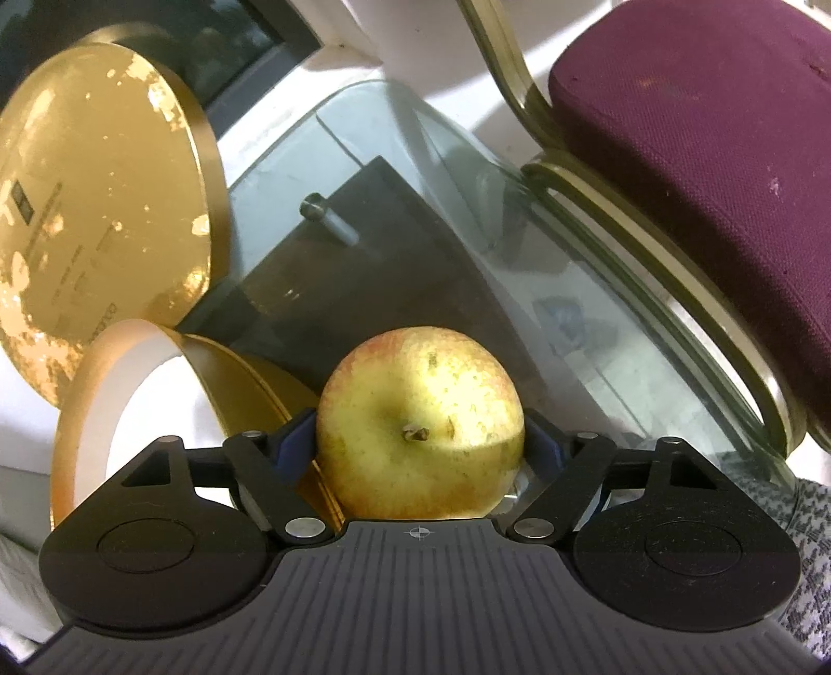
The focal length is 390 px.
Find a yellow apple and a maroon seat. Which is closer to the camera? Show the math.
Yellow apple: at (422, 422), depth ≈ 10.2 cm
Maroon seat: at (699, 106), depth ≈ 16.8 cm
Comparison: 10.2 < 16.8
Closer: yellow apple
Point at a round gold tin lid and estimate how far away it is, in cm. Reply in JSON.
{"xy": [114, 195], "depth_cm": 20.2}
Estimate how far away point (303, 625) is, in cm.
3.7
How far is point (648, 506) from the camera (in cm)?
5.8
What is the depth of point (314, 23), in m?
0.313
